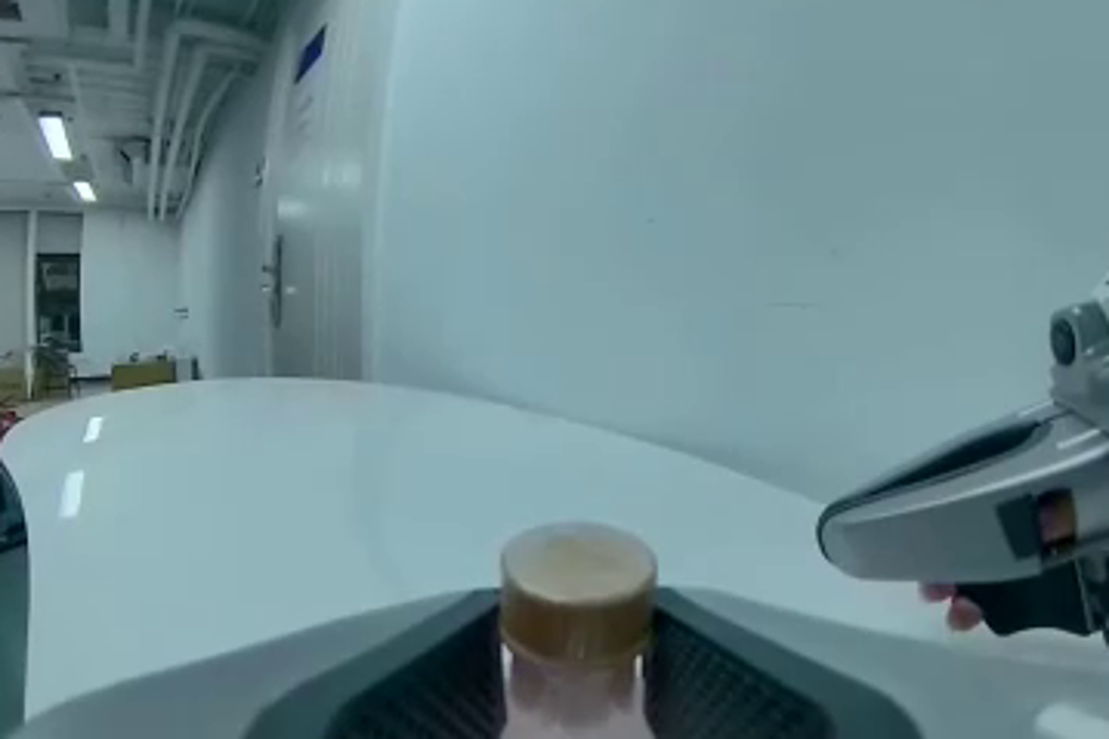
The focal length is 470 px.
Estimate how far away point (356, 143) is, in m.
1.02
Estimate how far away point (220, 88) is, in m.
2.09
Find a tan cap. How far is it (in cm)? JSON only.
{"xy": [576, 601], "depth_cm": 8.2}
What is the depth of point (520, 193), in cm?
64.4
